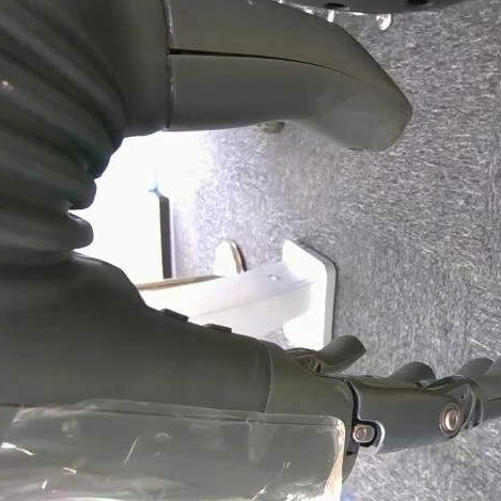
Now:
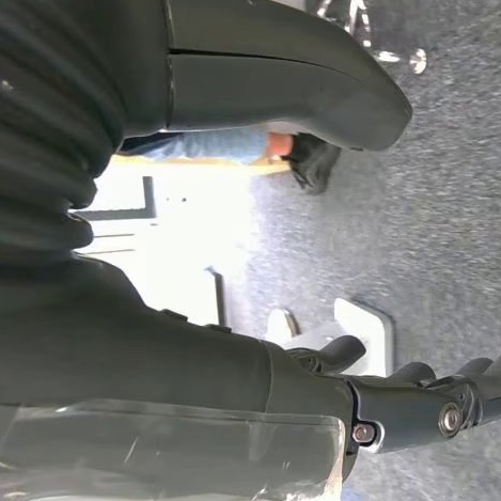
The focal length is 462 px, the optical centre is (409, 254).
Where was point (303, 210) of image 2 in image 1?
[257, 147]
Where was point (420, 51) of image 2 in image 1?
[387, 12]
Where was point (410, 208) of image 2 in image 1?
[362, 163]
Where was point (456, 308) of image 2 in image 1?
[396, 263]
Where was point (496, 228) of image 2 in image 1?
[439, 194]
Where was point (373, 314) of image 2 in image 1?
[318, 259]
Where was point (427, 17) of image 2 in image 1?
out of view
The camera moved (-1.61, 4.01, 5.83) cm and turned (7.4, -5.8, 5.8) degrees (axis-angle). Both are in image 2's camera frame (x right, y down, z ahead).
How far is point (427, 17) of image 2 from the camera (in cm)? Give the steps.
Same point in image 1: out of view, so can't triangulate
Estimated depth ~ 95.9 cm
